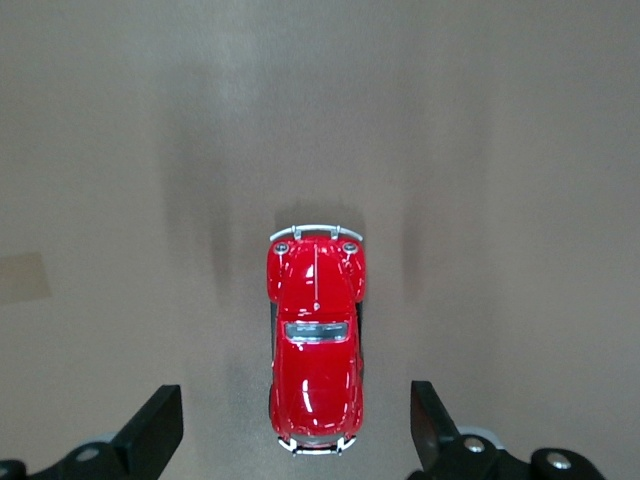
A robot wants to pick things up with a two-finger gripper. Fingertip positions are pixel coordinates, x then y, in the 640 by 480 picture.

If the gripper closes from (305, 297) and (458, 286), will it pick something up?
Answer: No

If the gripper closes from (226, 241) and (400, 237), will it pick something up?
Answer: No

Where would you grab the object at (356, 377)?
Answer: [[254, 339], [378, 338]]

